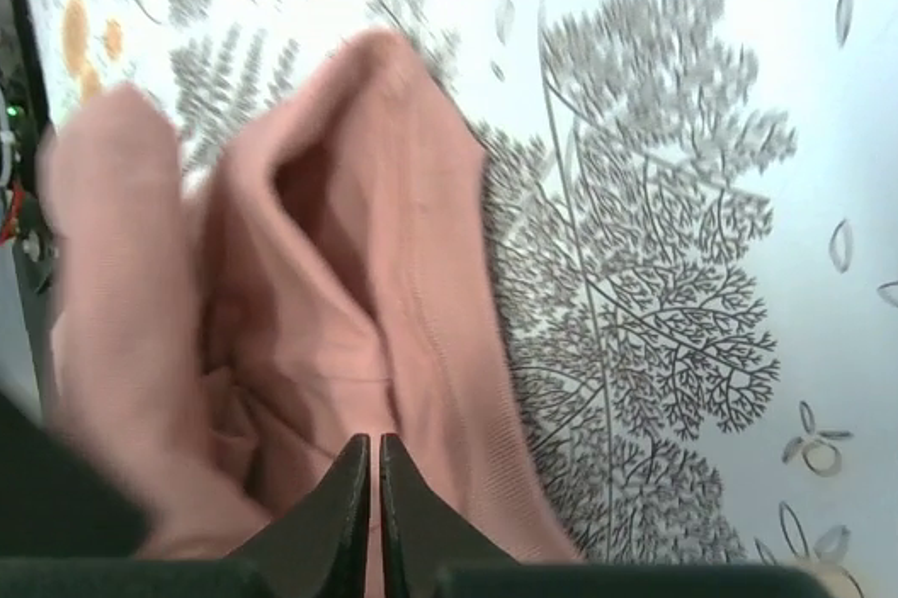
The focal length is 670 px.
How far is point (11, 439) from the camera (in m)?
0.113
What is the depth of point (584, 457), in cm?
14.7
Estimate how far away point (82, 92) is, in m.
0.350
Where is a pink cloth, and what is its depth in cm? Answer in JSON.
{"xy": [274, 313], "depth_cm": 19.6}
